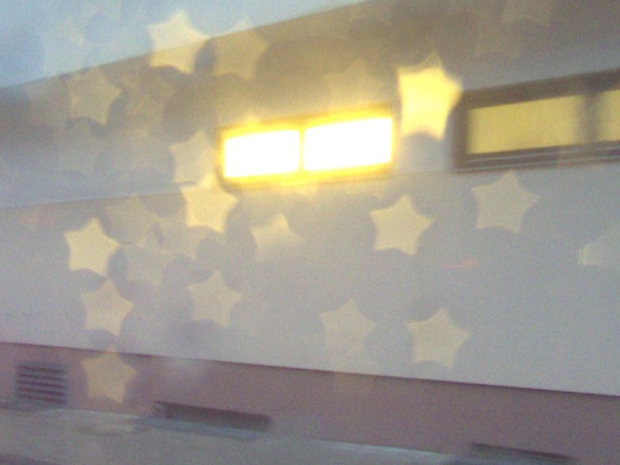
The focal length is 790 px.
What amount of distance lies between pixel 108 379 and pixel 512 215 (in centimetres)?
503

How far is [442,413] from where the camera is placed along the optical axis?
731 cm

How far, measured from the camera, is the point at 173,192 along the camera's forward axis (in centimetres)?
902

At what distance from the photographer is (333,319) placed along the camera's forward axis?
7.88 m

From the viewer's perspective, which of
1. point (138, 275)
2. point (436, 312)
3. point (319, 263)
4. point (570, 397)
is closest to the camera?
point (570, 397)

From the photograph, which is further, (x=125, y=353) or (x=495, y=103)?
(x=125, y=353)

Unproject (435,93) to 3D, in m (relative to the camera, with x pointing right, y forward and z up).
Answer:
(1.10, 7.56, 1.21)

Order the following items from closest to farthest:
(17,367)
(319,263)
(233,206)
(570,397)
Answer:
1. (570,397)
2. (319,263)
3. (233,206)
4. (17,367)

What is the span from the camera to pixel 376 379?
25.0ft

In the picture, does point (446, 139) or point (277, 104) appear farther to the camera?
point (277, 104)

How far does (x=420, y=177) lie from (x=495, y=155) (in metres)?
0.65

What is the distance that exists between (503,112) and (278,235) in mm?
2380

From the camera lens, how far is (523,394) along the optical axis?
6978 mm

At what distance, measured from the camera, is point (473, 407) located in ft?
23.5

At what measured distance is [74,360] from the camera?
9.71m

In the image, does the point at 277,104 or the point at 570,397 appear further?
the point at 277,104

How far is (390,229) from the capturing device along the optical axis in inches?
301

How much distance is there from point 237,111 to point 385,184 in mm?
1933

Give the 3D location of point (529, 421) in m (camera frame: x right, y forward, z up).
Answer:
(1.78, 6.91, -1.53)

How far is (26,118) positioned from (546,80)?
668cm

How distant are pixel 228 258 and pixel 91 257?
2109mm

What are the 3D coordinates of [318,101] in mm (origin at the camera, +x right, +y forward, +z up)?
(68, 8218, 1286)

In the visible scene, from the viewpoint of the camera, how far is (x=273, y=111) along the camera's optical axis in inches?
332
